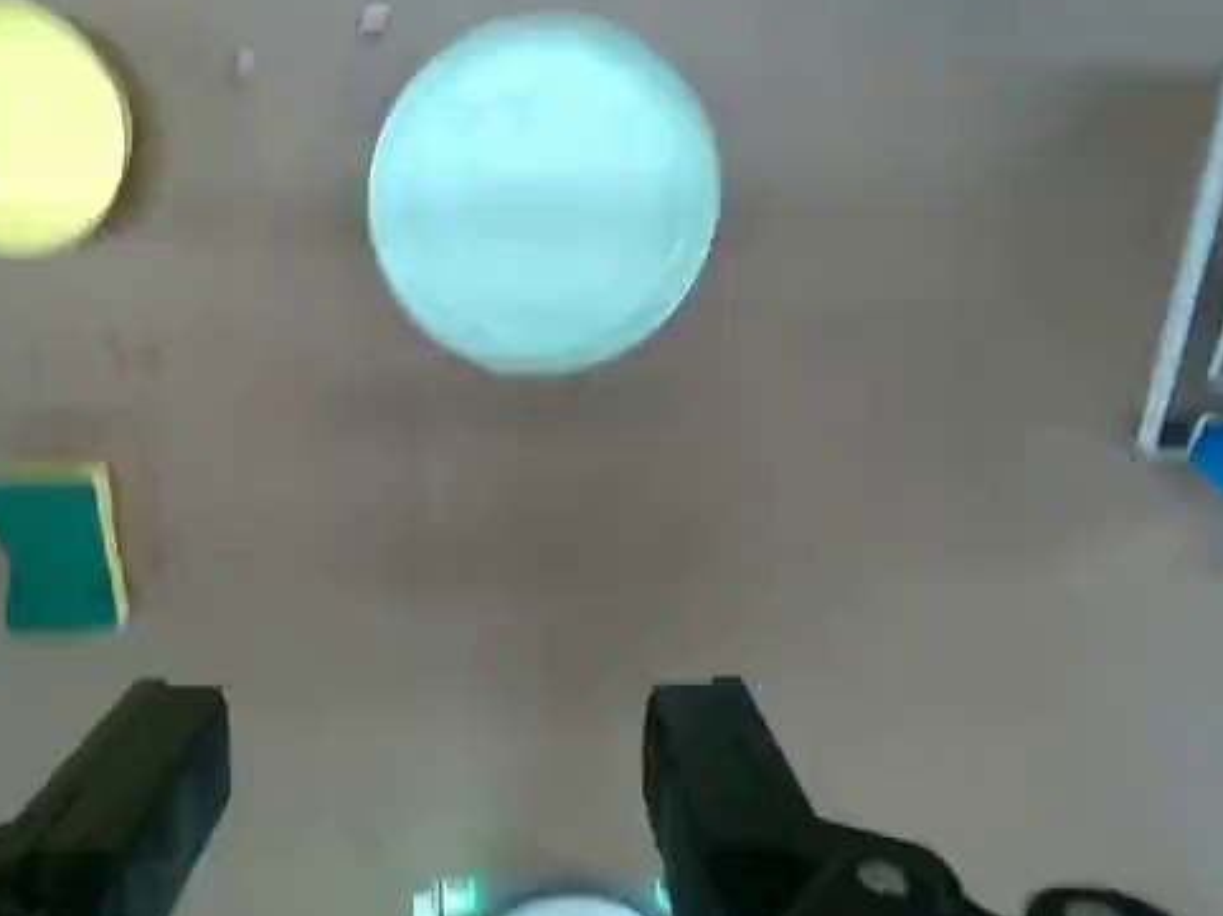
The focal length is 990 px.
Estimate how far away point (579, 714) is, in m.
0.650
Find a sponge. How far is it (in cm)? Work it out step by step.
Location: (49, 513)
Edges: (9, 555), (115, 539)
Apparent span = √((115 - 9)² + (555 - 539)²) = 107 px
True span ≈ 6.4 cm
Distance from the camera = focal length · true span / apparent span = 990 · 6.4 / 107 = 59.2 cm
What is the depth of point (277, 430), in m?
0.580
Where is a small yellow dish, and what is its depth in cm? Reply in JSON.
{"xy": [3, 115], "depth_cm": 51.1}
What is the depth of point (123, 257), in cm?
54.5
